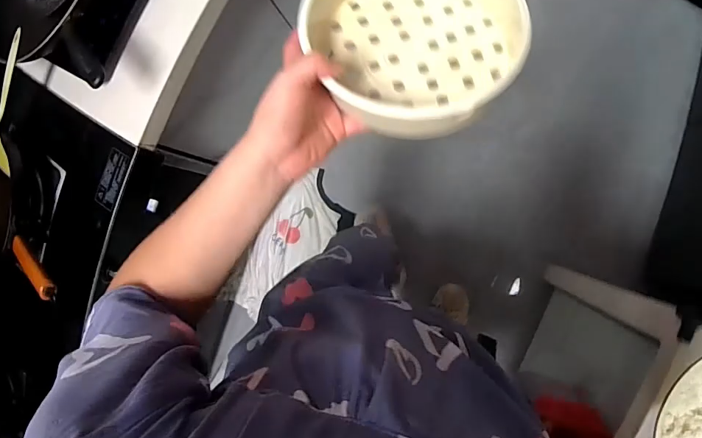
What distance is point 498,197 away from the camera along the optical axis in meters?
1.35

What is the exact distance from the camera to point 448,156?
54.19 inches

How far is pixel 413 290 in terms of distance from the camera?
5.025ft

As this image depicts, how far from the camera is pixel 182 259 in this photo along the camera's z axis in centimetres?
33.9

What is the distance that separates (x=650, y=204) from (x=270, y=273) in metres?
1.24

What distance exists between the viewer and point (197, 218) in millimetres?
352

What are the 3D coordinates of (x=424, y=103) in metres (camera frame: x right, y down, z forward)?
(0.067, -0.107, 0.408)

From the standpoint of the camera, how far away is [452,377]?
1.189ft

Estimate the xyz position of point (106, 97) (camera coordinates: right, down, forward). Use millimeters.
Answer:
(-426, -185, 676)

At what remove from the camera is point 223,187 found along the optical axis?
35.7cm

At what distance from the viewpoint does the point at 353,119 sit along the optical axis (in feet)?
1.35

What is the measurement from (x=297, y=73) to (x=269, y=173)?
0.09 metres

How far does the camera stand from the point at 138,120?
2.187 ft

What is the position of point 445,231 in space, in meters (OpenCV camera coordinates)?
(0.297, 0.040, 1.417)

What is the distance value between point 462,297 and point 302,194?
1.934 feet
